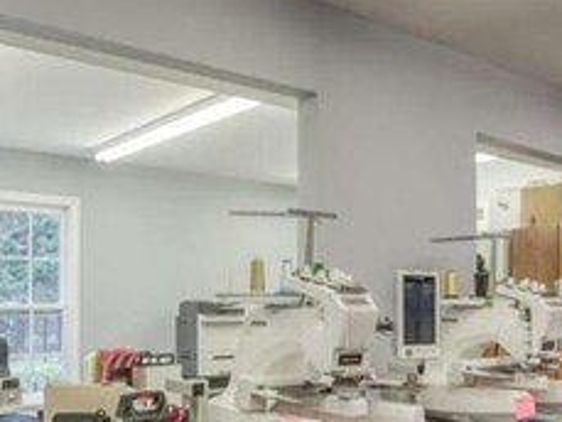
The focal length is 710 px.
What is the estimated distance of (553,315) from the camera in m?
2.81

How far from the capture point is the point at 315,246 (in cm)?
316

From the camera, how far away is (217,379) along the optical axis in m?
2.68

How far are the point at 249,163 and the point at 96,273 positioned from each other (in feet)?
5.34

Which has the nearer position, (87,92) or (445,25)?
(445,25)

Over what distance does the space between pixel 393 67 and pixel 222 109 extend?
1443 millimetres

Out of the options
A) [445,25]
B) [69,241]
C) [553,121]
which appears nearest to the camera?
[445,25]

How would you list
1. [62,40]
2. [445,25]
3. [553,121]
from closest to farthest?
1. [62,40]
2. [445,25]
3. [553,121]

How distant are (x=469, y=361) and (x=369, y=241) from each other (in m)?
0.74

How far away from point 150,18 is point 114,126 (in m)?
2.57

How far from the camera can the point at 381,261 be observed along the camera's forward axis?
10.8ft

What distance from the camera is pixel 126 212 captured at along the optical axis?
6.51 m

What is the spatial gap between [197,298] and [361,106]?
391 cm

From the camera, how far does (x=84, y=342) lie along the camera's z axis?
243 inches

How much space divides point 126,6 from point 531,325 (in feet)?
6.46

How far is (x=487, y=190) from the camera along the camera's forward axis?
6.69 m

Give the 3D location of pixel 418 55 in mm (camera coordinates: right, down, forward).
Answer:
(696, -751, 3578)

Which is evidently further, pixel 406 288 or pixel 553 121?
pixel 553 121

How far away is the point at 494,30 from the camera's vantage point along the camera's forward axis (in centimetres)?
342

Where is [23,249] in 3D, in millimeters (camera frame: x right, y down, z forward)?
(-2079, 352, 6088)

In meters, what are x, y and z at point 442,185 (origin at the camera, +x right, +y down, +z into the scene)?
(0.83, -0.12, 3.57)

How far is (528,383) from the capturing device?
2.81 m
